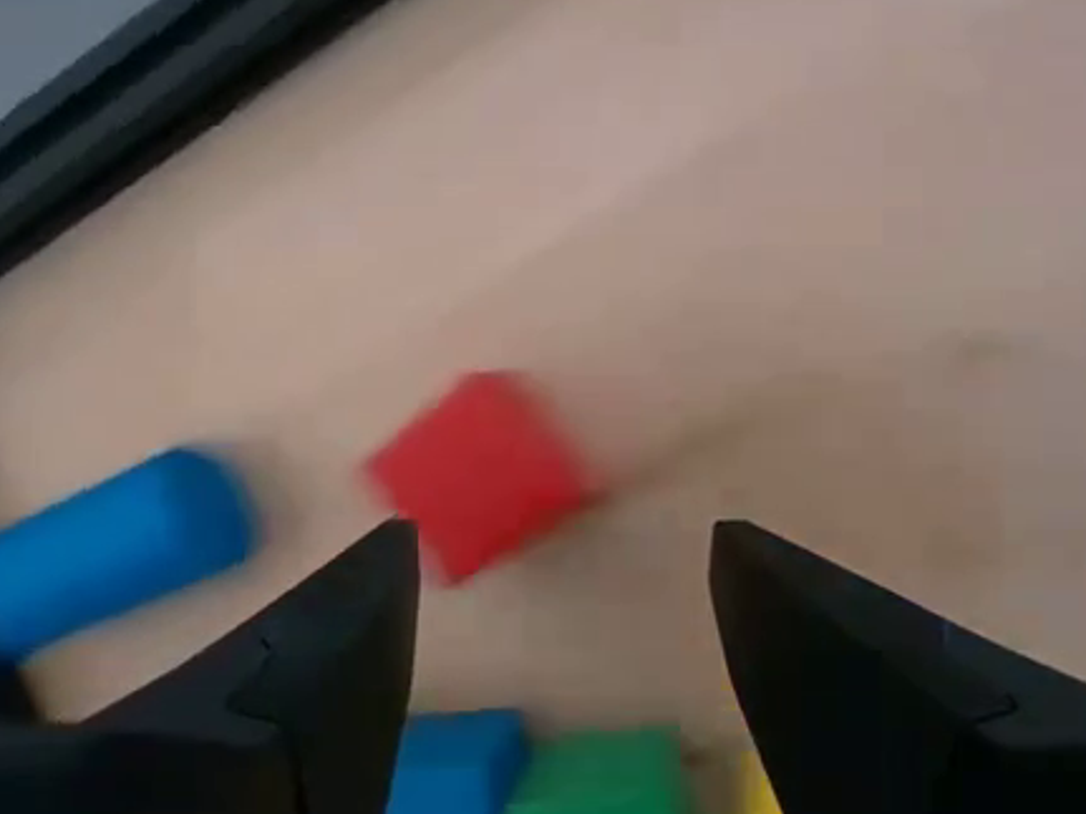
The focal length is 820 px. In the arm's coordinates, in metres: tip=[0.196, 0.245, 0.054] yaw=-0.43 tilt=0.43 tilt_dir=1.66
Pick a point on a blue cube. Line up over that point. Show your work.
Blue cube: at (452, 777)
Going straight down, the gripper lands at: (601, 525)
Gap right in the image ≈ -0.025 m
Gap up in the image ≈ -0.043 m
Image right, in the arm's axes = (cos(yaw), sin(yaw)) = (cos(-0.43), sin(-0.43)) = (0.909, -0.417)
Image up, in the arm's axes = (-sin(yaw), cos(yaw)) = (0.417, 0.909)
Move = gap right · image right + gap up · image up = -0.025 · (0.909, -0.417) + (-0.043) · (0.417, 0.909) = (-0.041, -0.029) m
Goal = tip + move = (0.196, 0.245) + (-0.041, -0.029) = (0.155, 0.216) m
Length of the move = √((-0.041)² + (-0.029)²) = 0.050 m
Lined up already (within 0.02 m)? 0.050 ≥ 0.02, so no
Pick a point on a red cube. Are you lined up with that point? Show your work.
Red cube: at (480, 472)
Going straight down, the gripper lands at: (601, 525)
Gap right in the image ≈ -0.019 m
Gap up in the image ≈ 0.012 m
Image right, in the arm's axes = (cos(yaw), sin(yaw)) = (cos(-0.43), sin(-0.43)) = (0.909, -0.417)
Image up, in the arm's axes = (-sin(yaw), cos(yaw)) = (0.417, 0.909)
Move = gap right · image right + gap up · image up = -0.019 · (0.909, -0.417) + 0.012 · (0.417, 0.909) = (-0.012, 0.019) m
Goal = tip + move = (0.196, 0.245) + (-0.012, 0.019) = (0.184, 0.264) m
Length of the move = √((-0.012)² + 0.019²) = 0.022 m
Lined up (within 0.02 m)? 0.022 ≥ 0.02, so no
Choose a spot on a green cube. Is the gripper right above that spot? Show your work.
Green cube: at (605, 790)
Going straight down, the gripper lands at: (601, 525)
Gap right in the image ≈ 0.003 m
Gap up in the image ≈ -0.045 m
Image right, in the arm's axes = (cos(yaw), sin(yaw)) = (cos(-0.43), sin(-0.43)) = (0.909, -0.417)
Image up, in the arm's axes = (-sin(yaw), cos(yaw)) = (0.417, 0.909)
Move = gap right · image right + gap up · image up = 0.003 · (0.909, -0.417) + (-0.045) · (0.417, 0.909) = (-0.016, -0.042) m
Goal = tip + move = (0.196, 0.245) + (-0.016, -0.042) = (0.180, 0.203) m
Length of the move = √((-0.016)² + (-0.042)²) = 0.045 m
Lined up (within 0.02 m)? 0.045 ≥ 0.02, so no
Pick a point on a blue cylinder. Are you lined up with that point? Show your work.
Blue cylinder: at (91, 550)
Going straight down, the gripper lands at: (601, 525)
Gap right in the image ≈ -0.104 m
Gap up in the image ≈ -0.005 m
Image right, in the arm's axes = (cos(yaw), sin(yaw)) = (cos(-0.43), sin(-0.43)) = (0.909, -0.417)
Image up, in the arm's axes = (-sin(yaw), cos(yaw)) = (0.417, 0.909)
Move = gap right · image right + gap up · image up = -0.104 · (0.909, -0.417) + (-0.005) · (0.417, 0.909) = (-0.097, 0.039) m
Goal = tip + move = (0.196, 0.245) + (-0.097, 0.039) = (0.099, 0.284) m
Length of the move = √((-0.097)² + 0.039²) = 0.105 m
Lined up (within 0.02 m)? 0.105 ≥ 0.02, so no
